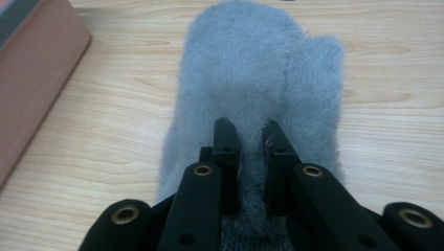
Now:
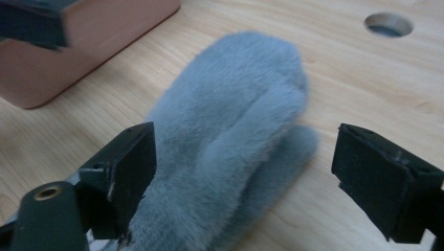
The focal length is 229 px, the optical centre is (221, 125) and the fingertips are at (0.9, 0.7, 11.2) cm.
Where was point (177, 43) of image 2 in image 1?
[111, 74]
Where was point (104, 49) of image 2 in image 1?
[32, 114]
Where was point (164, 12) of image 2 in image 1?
[79, 47]
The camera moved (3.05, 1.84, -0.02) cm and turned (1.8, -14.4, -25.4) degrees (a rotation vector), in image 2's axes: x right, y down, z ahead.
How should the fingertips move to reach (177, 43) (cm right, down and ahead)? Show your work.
Match in image 1: (111, 74)
Lens distortion: small
Corrected for the turn = (111, 74) rotated by (-1.8, 14.4, 25.4) degrees = (202, 58)
Shift in x = 202 - 177 = 25 px
Pixels from centre = 202 - 221 = -19 px
Depth = (focal length * move right - pixels from centre * move ahead) / shift = (229 * 3.05 - (-19) * (-0.02)) / 25 = (698.45 - 0.38) / 25 = 698.07 / 25 = 27.9 cm
Right of the camera = (x - centre x) * depth / focal length = (177 - 221) * 27.9 / 229 = -5.4 cm
Down from the camera = (y - centre y) * depth / focal length = (43 - 125) * 27.9 / 229 = -10.0 cm
From the fingertips = (right, down, depth) - fingertips = (-5.4, -10.0, 27.9) - (0.9, 0.7, 11.2) = (-6.3, -10.7, 16.7) cm
Between the fingers? no
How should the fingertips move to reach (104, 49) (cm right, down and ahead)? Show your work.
Match in image 1: (32, 114)
Lens distortion: small
Corrected for the turn = (32, 114) rotated by (-1.8, 14.4, 25.4) degrees = (130, 65)
Shift in x = 130 - 104 = 26 px
Pixels from centre = 130 - 221 = -91 px
Depth = (focal length * move right - pixels from centre * move ahead) / shift = (229 * 3.05 - (-91) * (-0.02)) / 26 = (698.45 - 1.82) / 26 = 696.63 / 26 = 26.8 cm
Right of the camera ≈ -13.9 cm
Down from the camera ≈ -9.0 cm
From the fingertips = (right, down, depth) - fingertips = (-13.9, -9.0, 26.8) - (0.9, 0.7, 11.2) = (-14.8, -9.7, 15.6) cm
Between the fingers? no
